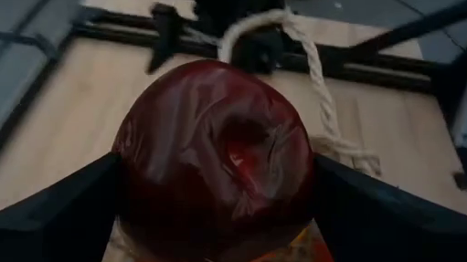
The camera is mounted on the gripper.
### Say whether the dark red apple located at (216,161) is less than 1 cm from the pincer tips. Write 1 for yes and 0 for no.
0

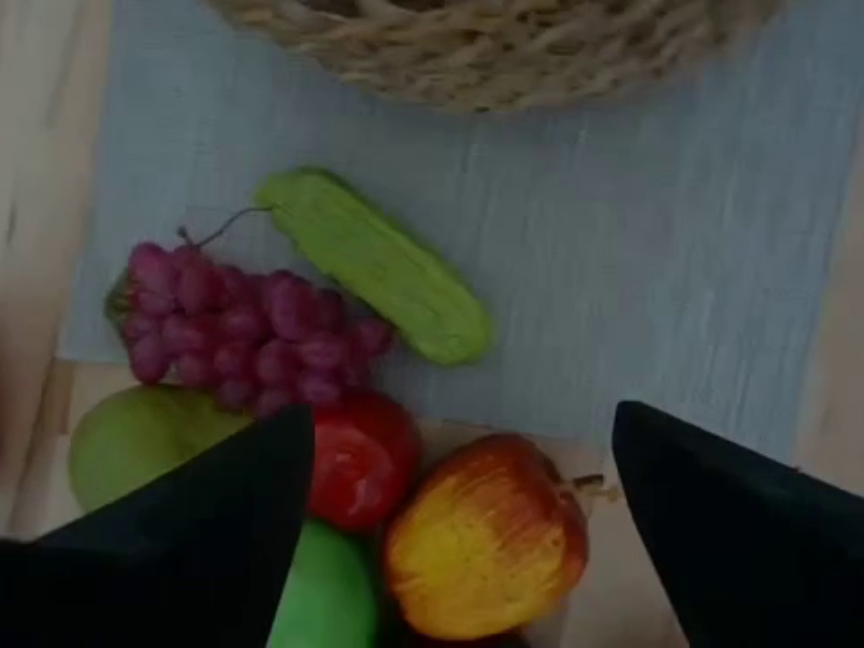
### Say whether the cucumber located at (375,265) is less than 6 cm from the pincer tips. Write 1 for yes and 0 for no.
0

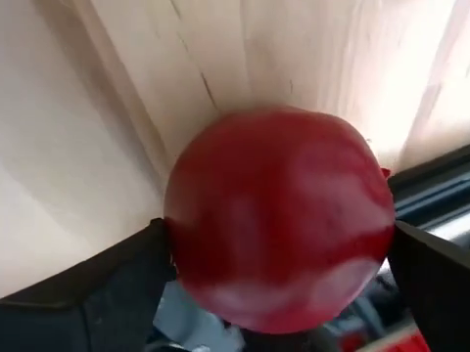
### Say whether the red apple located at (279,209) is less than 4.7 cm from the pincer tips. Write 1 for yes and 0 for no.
1

